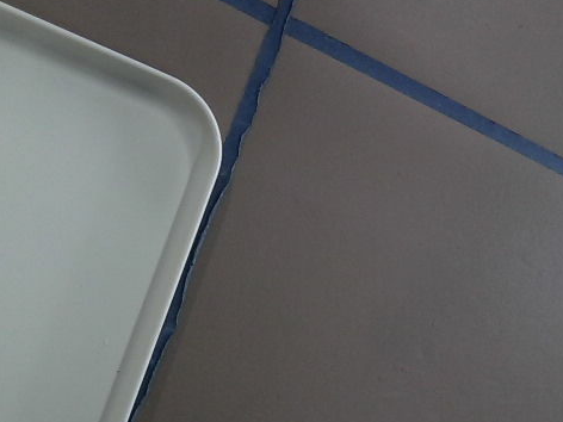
In this picture, how far from the camera is the surface at (63, 358) in inches?
That's 9.8 in.
Estimate depth: the surface at (542, 249). Give it in inches.
13.2 in or so.
Measure how far the surface at (166, 134) and the surface at (200, 285) are from each other. Give it in inches.
2.9 in
